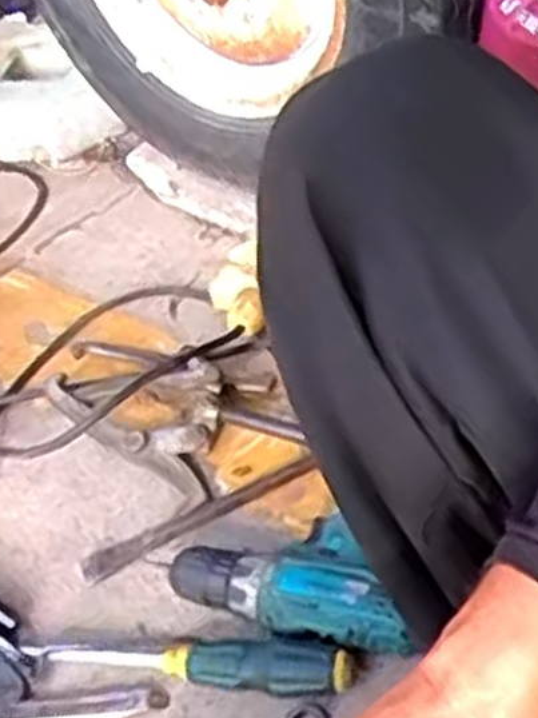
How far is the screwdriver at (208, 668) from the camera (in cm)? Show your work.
Edge pixels: (24, 655), (354, 655)
Real size across the view ≈ 22.6 cm
Size in the image = 354 - 24 = 330 px
Focal length ≈ 1060 px
Distance = focal length · real size / size in the image = 1060 · 22.6 / 330 = 72.6 cm
